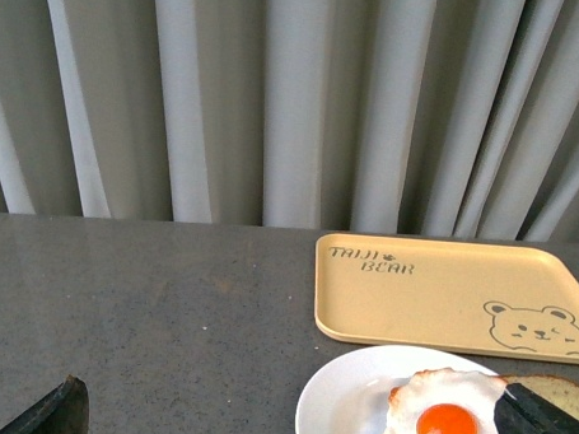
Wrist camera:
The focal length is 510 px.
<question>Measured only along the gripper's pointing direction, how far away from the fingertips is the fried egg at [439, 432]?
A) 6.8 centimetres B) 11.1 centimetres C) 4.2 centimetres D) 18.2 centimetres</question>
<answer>D)</answer>
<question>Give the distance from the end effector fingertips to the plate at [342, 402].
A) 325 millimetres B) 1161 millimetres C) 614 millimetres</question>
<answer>A)</answer>
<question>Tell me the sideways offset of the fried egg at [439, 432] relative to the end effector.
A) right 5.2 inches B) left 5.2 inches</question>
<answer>A)</answer>
